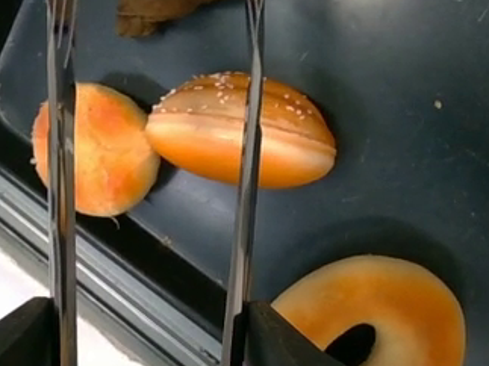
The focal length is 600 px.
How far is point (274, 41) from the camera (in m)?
0.28
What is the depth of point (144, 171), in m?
0.29
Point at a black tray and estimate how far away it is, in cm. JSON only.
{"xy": [476, 77], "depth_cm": 25.0}
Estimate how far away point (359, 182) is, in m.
0.28
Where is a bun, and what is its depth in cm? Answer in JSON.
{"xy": [391, 294], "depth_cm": 25.5}
